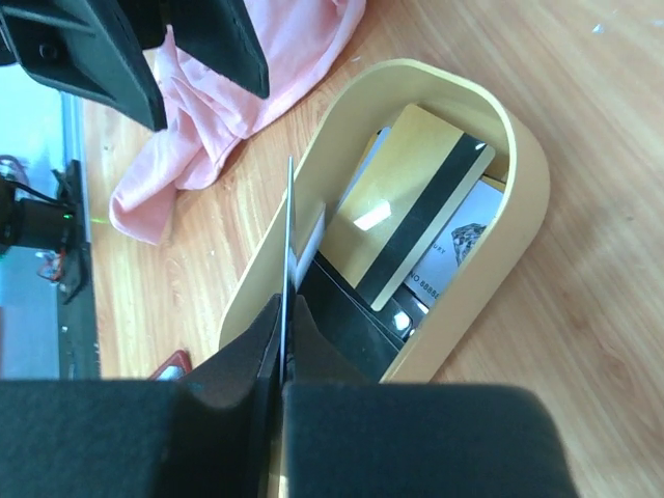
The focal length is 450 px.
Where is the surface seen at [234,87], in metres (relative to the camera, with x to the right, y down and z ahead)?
(-0.064, -0.106, 0.288)

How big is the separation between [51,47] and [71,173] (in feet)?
1.65

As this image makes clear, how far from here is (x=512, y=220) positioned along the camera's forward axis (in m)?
0.15

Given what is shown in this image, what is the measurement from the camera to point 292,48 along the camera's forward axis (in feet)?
0.89

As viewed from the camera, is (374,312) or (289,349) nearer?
(289,349)

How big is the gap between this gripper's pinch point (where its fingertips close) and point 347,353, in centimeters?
7.5

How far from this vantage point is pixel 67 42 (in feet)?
0.52

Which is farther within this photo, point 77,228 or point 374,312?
point 77,228

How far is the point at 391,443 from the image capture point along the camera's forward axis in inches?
1.22

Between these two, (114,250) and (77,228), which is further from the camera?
(77,228)

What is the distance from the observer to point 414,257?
7.76 inches

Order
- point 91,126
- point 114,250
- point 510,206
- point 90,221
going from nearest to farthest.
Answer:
1. point 510,206
2. point 114,250
3. point 90,221
4. point 91,126

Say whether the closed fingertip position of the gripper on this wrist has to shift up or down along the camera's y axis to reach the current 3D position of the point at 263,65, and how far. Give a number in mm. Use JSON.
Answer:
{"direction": "up", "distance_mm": 79}

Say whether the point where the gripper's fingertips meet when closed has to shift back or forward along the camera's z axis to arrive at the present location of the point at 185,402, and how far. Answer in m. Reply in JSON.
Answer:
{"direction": "back", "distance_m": 0.111}

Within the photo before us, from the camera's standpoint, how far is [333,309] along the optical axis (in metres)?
0.22

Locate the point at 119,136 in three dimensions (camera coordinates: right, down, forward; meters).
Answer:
(-0.251, -0.133, 0.511)

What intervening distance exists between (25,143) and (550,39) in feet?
2.94

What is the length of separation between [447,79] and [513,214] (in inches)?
2.23

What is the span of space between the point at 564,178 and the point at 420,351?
8.7 centimetres

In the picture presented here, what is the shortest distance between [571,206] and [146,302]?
35.8 centimetres

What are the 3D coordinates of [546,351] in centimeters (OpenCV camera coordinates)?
(8.1, 3.9, 17.4)

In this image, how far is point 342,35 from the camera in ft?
0.82

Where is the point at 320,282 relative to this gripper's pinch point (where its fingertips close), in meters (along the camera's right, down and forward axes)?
(0.008, -0.001, 0.083)

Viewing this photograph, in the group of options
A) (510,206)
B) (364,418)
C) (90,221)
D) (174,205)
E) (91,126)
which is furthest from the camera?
(91,126)

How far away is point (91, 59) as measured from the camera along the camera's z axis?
0.484 ft

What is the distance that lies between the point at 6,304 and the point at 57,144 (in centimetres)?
33.8

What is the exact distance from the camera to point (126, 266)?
451mm
